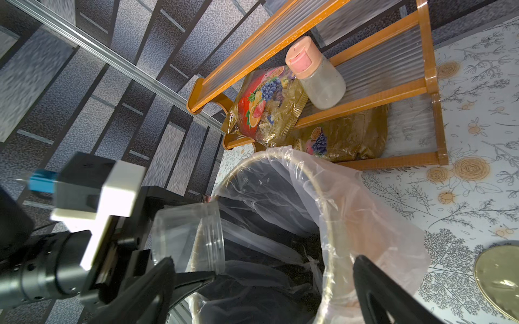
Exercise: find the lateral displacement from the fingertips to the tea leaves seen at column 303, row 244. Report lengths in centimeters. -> 9 centimeters to the right
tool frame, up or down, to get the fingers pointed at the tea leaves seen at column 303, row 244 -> down
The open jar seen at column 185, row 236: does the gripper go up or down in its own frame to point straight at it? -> down
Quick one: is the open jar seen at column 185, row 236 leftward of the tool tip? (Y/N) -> Y
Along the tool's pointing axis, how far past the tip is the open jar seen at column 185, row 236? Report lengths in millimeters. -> ~56 millimeters
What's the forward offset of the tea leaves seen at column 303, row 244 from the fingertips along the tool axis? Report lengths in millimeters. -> ~231 millimeters
